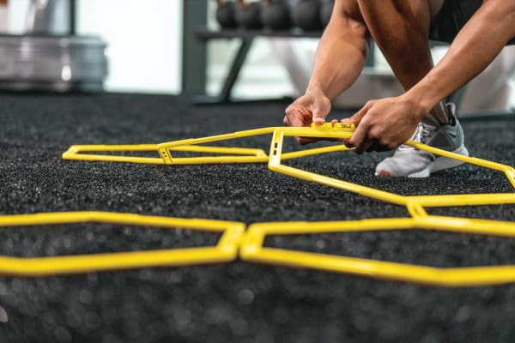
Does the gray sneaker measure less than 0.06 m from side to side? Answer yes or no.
no

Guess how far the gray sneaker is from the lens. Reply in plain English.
Estimated at 2.28 m.

